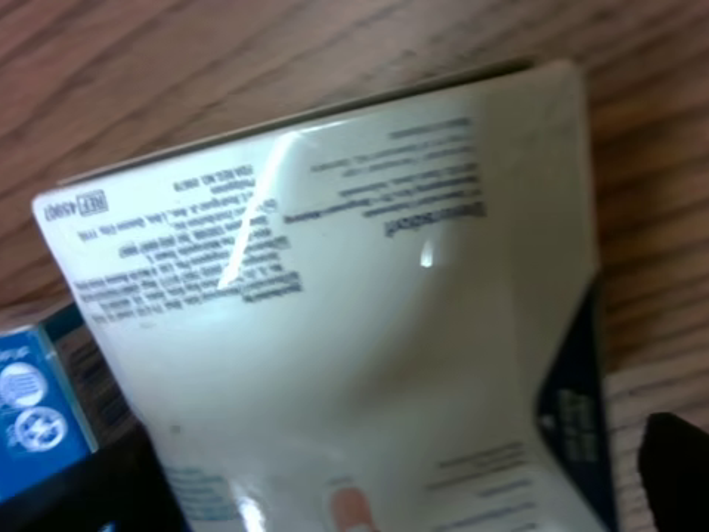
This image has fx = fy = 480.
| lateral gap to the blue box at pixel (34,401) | 3.0 inches left |
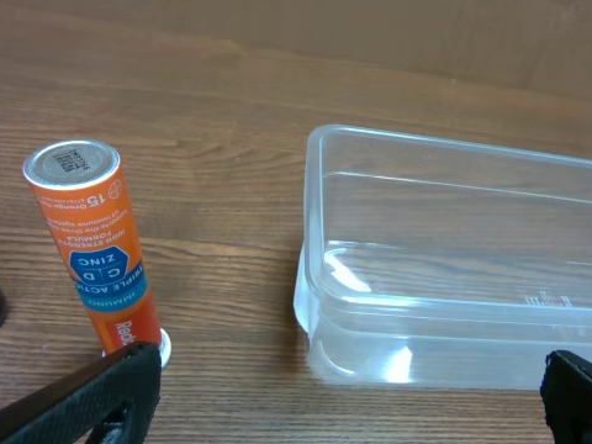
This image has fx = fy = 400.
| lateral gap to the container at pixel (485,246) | 4.3 inches right |
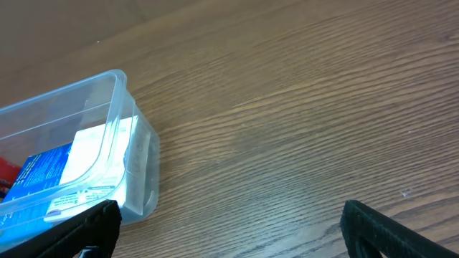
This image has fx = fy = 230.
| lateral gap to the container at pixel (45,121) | 8.4 inches left |
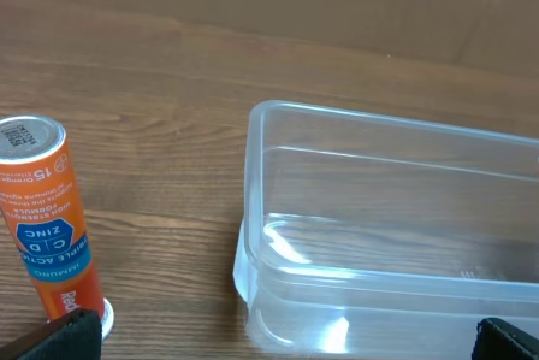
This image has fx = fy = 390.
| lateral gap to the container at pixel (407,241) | 3.9 inches right |
